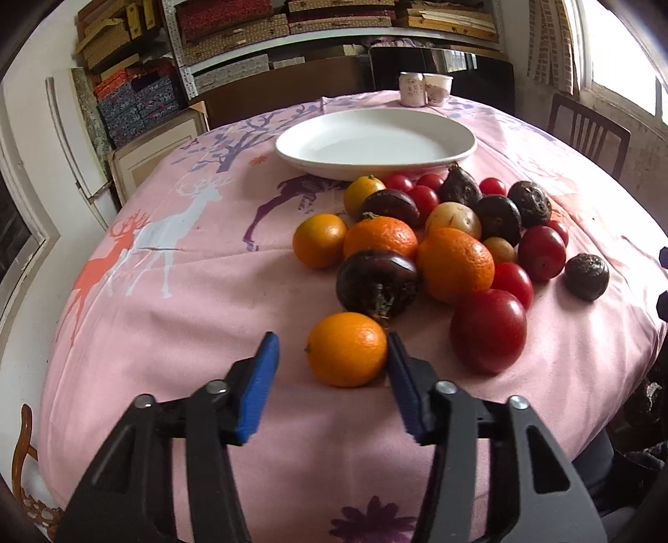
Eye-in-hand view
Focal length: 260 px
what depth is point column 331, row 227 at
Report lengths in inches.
Around 6.5 inches.

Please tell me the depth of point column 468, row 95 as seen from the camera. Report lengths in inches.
Around 41.4 inches.

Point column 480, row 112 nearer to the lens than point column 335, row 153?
No.

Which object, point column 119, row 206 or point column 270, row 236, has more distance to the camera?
Point column 119, row 206.

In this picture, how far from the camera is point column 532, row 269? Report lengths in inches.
Around 5.2 inches.

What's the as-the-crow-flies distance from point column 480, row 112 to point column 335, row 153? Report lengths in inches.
Around 16.5 inches.

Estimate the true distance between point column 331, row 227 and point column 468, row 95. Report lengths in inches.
Around 61.4 inches.

